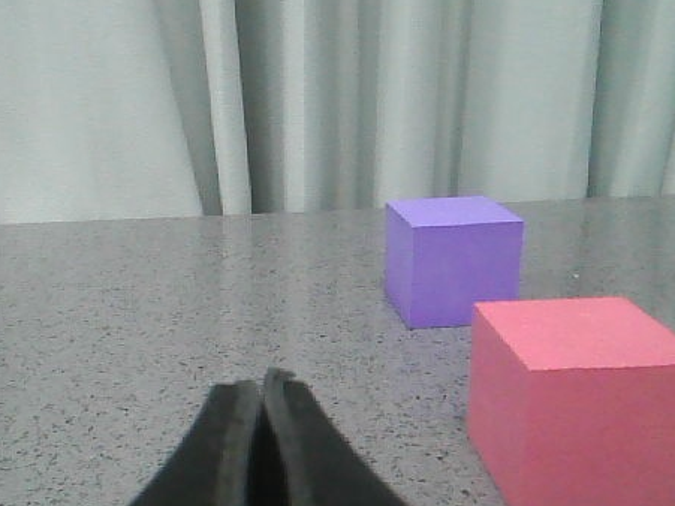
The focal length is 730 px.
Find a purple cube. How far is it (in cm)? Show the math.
Location: (451, 258)
Endpoints: (385, 262), (520, 262)
Size in the image = 520 − 385 = 135 px
Physical size ≈ 7.8 cm
Distance from the camera = focal length × physical size / size in the image = 730 × 7.8 / 135 = 42.2 cm
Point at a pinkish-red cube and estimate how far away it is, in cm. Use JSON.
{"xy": [585, 406], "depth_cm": 23.7}
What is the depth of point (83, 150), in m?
0.639
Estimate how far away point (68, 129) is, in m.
0.632
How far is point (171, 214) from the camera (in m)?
0.661
